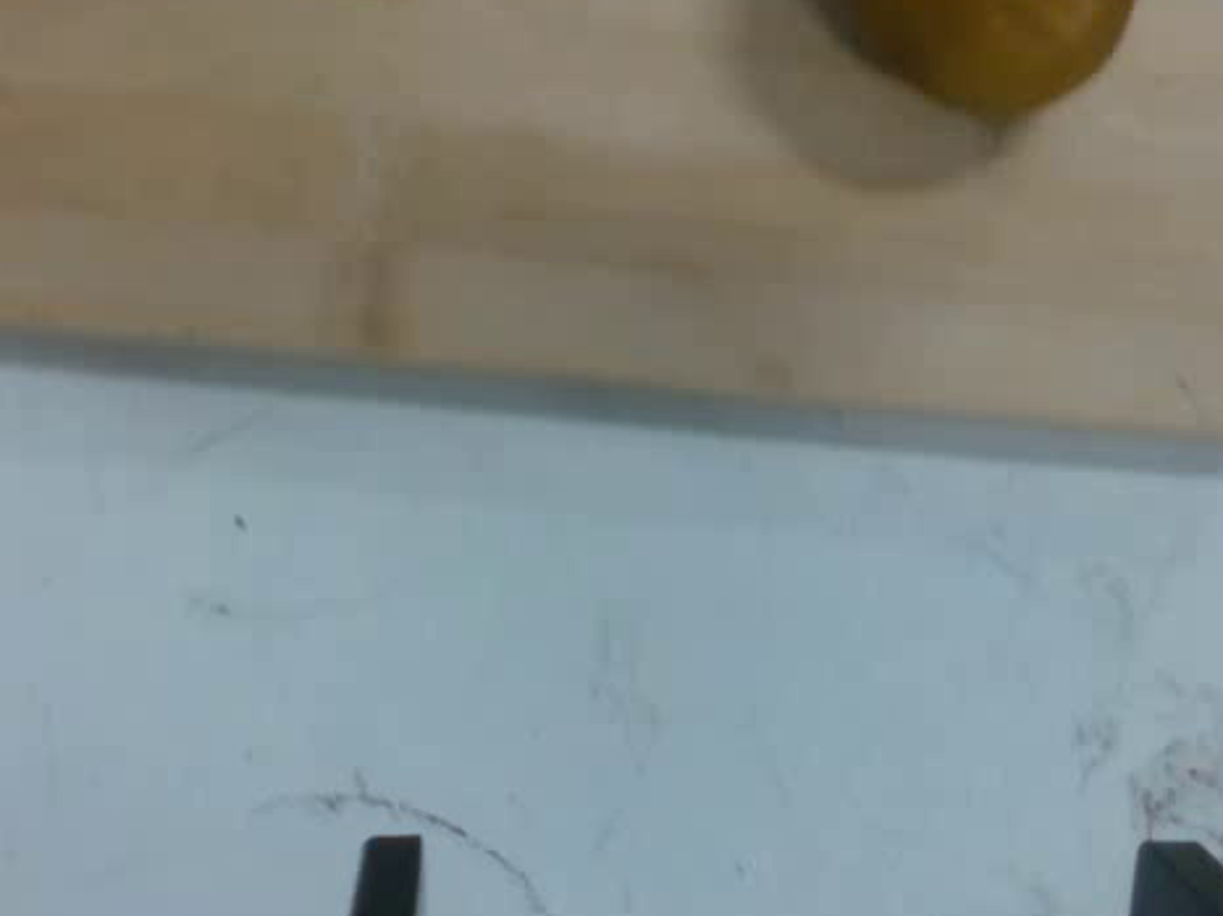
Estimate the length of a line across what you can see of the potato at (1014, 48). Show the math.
Real size ≈ 4.4 cm
Opposite edges: (856, 48), (1114, 48)
Apparent size = 1114 - 856 = 258 px
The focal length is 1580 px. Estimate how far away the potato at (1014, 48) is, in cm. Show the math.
Distance from the camera = focal length * real size / apparent size = 1580 * 4.4 / 258 = 26.9 cm
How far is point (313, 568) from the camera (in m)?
0.323
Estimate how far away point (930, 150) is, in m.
0.297
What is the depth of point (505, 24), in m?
0.290
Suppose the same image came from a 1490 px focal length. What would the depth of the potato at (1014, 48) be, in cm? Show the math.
Distance from the camera = focal length * real size / apparent size = 1490 * 4.4 / 258 = 25.4 cm
